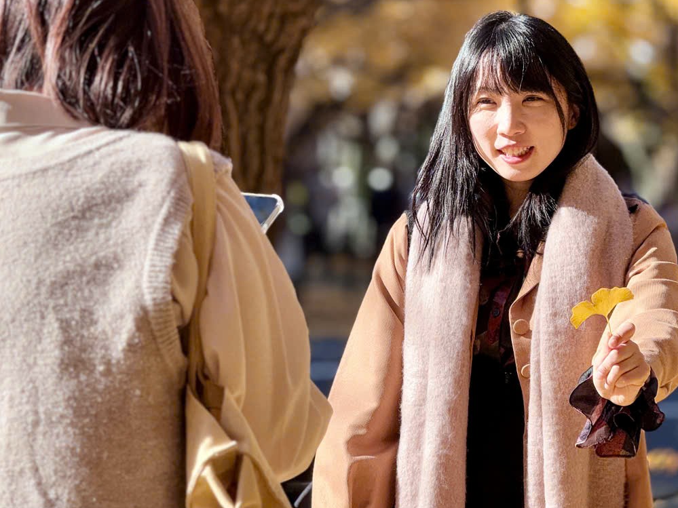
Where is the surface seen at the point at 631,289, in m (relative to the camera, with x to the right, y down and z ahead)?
(0.62, 0.08, 2.37)

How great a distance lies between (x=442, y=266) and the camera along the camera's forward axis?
2.51m

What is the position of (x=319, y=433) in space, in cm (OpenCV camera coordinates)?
(-3, 30, 191)

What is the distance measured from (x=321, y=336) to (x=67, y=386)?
1200 centimetres

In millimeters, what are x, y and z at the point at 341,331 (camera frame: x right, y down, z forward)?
(34, 969, 14069)

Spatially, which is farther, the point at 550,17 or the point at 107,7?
the point at 550,17

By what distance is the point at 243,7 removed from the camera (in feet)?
11.5

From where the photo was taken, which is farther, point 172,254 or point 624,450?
point 624,450

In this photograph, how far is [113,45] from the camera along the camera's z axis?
177 centimetres

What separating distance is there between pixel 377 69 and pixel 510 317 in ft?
53.0

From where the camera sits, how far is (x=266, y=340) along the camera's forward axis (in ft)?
5.90

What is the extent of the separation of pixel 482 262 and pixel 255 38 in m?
1.37

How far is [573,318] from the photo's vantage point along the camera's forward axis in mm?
2154

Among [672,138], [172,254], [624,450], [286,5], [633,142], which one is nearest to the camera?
[172,254]

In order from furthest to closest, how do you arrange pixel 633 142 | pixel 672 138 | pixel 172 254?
pixel 633 142 → pixel 672 138 → pixel 172 254

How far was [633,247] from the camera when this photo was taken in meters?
2.44

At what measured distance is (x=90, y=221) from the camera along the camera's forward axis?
171 centimetres

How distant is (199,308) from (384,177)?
63.0 feet

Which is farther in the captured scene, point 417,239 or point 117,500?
point 417,239

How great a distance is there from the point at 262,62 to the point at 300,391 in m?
1.95

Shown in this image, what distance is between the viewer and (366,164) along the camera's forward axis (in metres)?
23.5

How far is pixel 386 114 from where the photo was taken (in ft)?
75.8

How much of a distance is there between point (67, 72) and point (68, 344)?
0.42m
